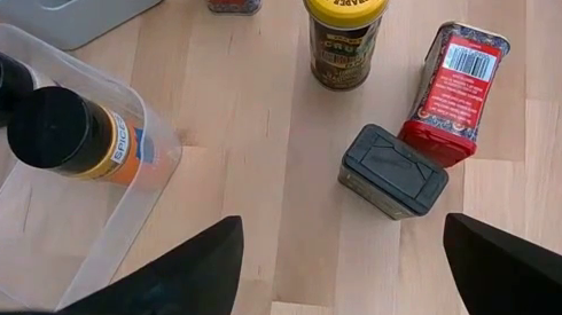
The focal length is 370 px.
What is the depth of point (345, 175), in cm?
25.1
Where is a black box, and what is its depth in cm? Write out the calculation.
Pixel: (392, 172)
Endpoints: (349, 146), (434, 204)
Size in pixels = √((434 − 349)² + (204 − 146)²) = 103 px
Actual size ≈ 5.8 cm
Depth = focal length × actual size ÷ size in pixels = 370 × 5.8 ÷ 103 = 20.8 cm
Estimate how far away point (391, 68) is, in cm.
31.0
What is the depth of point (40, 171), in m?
0.310
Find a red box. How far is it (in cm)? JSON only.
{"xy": [454, 89], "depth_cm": 23.4}
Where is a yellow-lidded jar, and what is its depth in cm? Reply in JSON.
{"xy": [345, 21], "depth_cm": 20.6}
